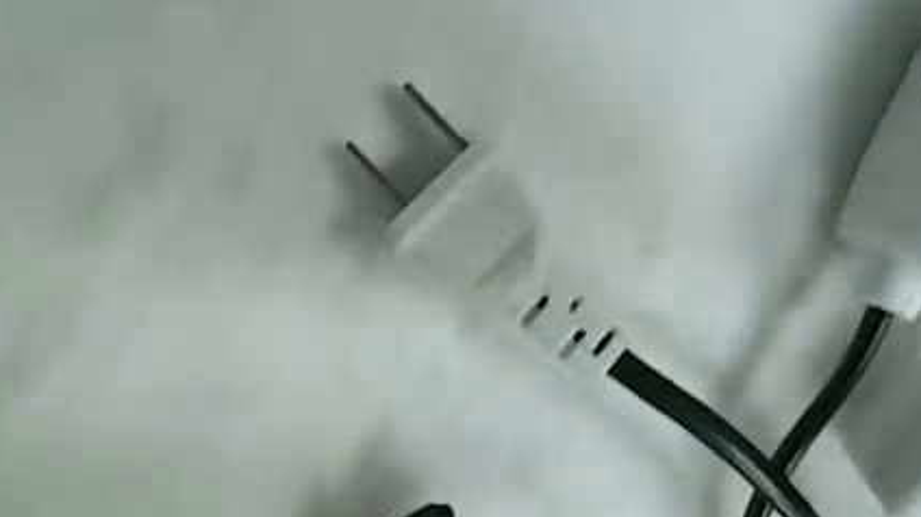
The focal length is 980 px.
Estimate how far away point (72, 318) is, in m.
0.158
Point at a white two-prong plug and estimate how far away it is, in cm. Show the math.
Pixel: (468, 224)
Edges: (448, 288), (528, 205)
Apparent size = √((528 - 448)² + (288 - 205)²) = 115 px
Actual size ≈ 1.9 cm
Depth = focal length × actual size / apparent size = 980 × 1.9 / 115 = 16.2 cm
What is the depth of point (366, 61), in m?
0.155
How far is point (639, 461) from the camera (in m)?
0.174
